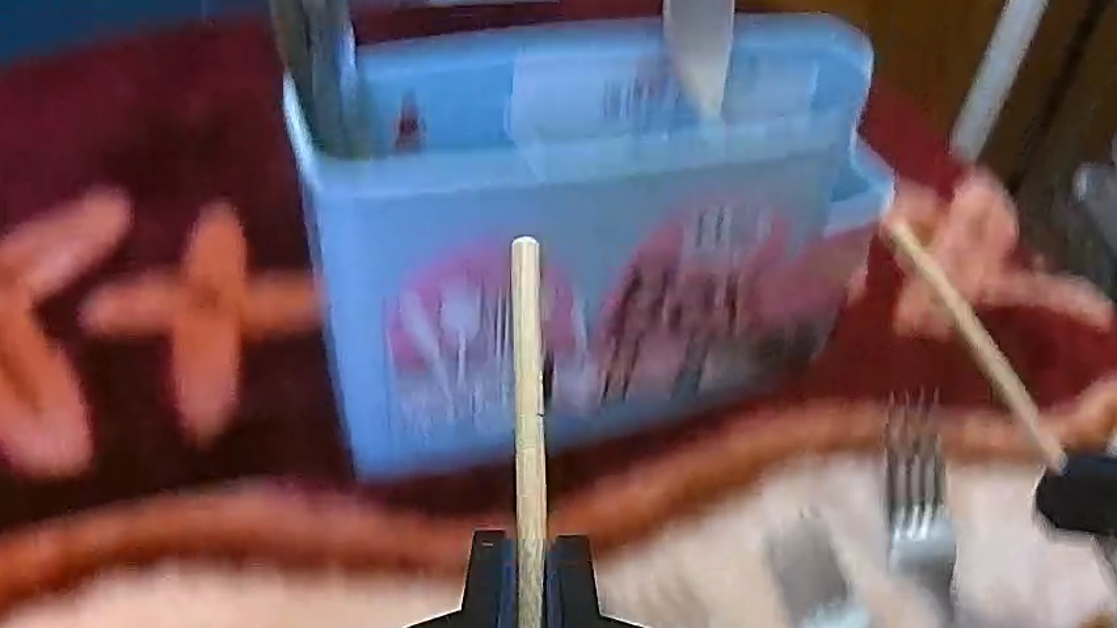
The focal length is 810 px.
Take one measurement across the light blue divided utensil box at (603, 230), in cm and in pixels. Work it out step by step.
Actual span: about 13.3 cm
Endpoints: (566, 24), (639, 426)
Span in pixels = sqrt((639 - 566)^2 + (426 - 24)^2) = 409 px
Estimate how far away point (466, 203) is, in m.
0.19
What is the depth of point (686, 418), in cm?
27.6
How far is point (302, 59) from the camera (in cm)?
19.5
